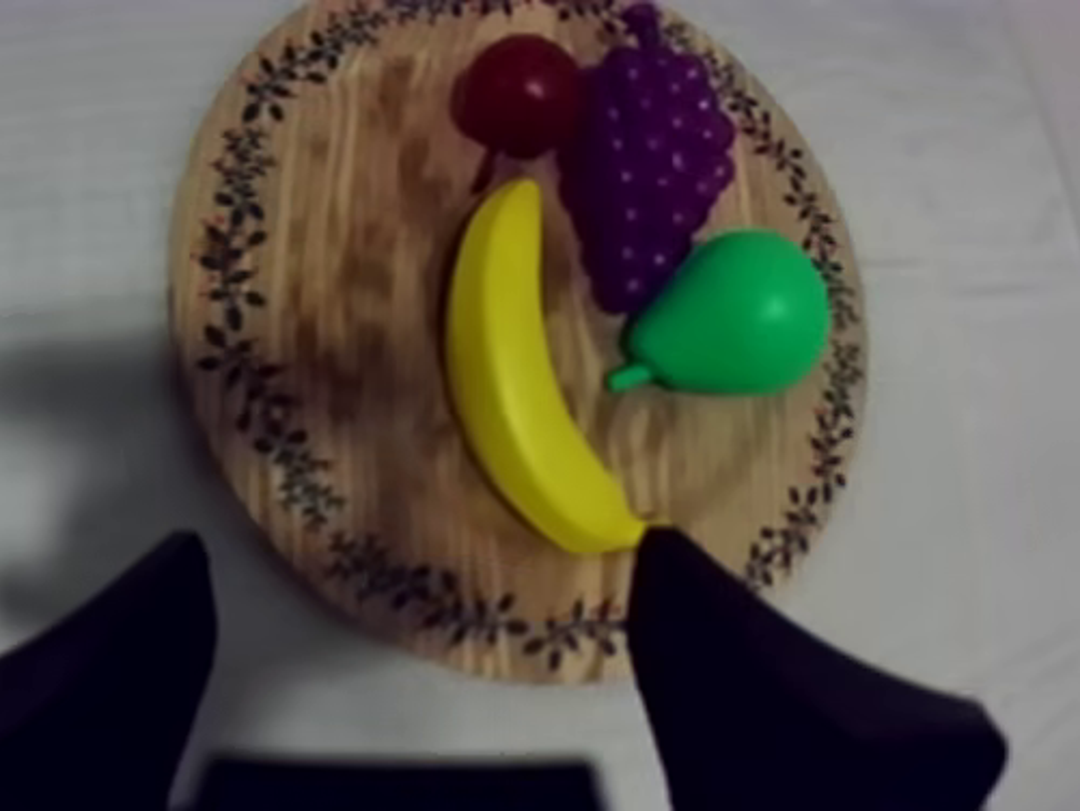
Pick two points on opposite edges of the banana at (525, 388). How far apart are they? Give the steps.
Real size ≈ 12.1 cm
Endpoints: (472, 219), (576, 550)
Size in pixels = sqrt((576 - 472)^2 + (550 - 219)^2) = 347 px
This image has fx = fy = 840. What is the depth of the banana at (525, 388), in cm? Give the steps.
Depth = focal length * real size / size in pixels = 840 * 12.1 / 347 = 29.3 cm
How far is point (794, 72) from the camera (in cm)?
38.7
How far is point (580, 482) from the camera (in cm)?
28.1
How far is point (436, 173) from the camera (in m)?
0.315
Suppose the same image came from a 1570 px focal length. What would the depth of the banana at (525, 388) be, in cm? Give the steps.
Depth = focal length * real size / size in pixels = 1570 * 12.1 / 347 = 54.7 cm
